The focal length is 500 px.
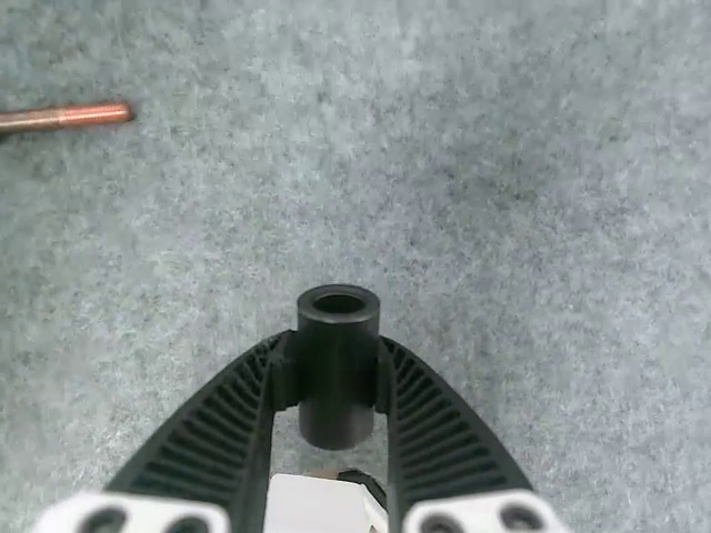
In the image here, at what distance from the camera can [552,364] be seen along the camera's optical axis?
250 mm

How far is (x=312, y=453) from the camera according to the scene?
243 mm

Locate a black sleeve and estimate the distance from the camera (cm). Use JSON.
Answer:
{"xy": [337, 322], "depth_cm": 11.6}

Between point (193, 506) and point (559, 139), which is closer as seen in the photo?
point (193, 506)

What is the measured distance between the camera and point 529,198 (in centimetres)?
24.7

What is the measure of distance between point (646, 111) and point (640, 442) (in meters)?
0.166

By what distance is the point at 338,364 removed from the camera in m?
0.120

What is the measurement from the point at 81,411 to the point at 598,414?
251 millimetres

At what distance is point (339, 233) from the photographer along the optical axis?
243 mm

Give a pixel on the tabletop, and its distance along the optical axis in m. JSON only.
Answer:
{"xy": [533, 166], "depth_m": 0.247}

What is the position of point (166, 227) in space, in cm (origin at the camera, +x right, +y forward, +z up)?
(-9.5, 23.8, 1.9)

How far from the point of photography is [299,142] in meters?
0.241

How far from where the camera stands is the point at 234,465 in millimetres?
88

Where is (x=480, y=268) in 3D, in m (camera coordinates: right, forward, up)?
(0.056, 0.247, -0.001)

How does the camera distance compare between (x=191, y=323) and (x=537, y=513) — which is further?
(x=191, y=323)

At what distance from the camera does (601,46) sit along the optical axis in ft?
0.811

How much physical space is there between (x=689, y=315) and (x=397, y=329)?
148mm

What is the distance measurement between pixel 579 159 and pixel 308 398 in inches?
7.54
